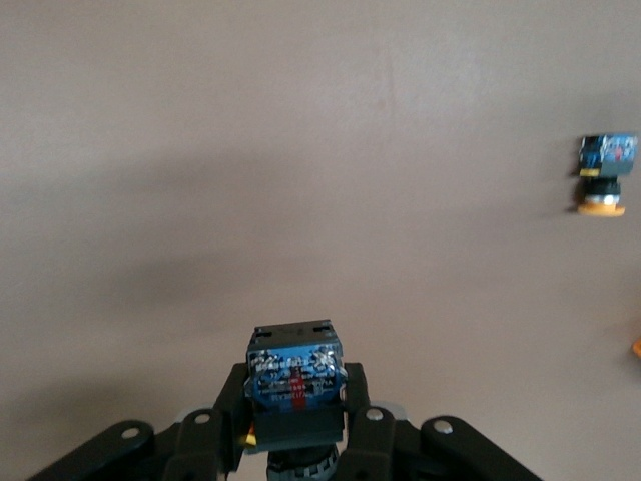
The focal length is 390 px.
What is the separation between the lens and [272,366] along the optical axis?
0.137 m

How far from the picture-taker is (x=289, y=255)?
38.9 cm

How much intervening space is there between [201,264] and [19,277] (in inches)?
6.82

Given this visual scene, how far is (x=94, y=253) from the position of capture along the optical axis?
1.213 feet

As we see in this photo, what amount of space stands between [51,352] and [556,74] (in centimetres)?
56.8

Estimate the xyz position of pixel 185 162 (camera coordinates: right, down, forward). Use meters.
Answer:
(-0.126, -0.073, 0.355)

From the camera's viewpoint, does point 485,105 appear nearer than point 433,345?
Yes

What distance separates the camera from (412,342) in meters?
0.428

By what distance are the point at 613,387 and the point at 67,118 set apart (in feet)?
2.163

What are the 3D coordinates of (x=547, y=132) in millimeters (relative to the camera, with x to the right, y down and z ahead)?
(220, -107, 377)

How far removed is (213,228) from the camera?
374mm

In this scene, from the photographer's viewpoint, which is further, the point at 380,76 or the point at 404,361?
the point at 404,361

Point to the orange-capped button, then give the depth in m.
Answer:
(606, 173), 0.365 m

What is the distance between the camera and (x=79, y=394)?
0.408 metres

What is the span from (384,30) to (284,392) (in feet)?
1.053

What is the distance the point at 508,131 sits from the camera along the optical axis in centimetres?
37.4

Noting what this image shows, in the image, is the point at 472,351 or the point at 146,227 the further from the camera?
the point at 472,351

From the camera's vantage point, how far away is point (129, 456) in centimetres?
10.1
